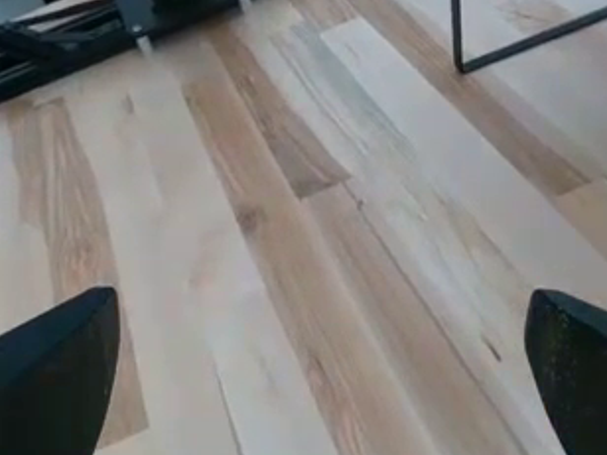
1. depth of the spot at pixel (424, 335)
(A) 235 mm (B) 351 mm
B
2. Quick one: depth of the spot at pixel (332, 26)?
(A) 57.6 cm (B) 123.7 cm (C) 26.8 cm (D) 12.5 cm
A
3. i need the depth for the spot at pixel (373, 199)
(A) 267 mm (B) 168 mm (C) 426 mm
C
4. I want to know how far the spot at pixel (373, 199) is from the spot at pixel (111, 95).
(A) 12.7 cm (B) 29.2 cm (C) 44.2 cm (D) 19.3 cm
B
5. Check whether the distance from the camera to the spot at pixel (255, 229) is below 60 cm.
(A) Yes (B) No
A
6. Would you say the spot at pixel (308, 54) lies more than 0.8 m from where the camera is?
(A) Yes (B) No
B
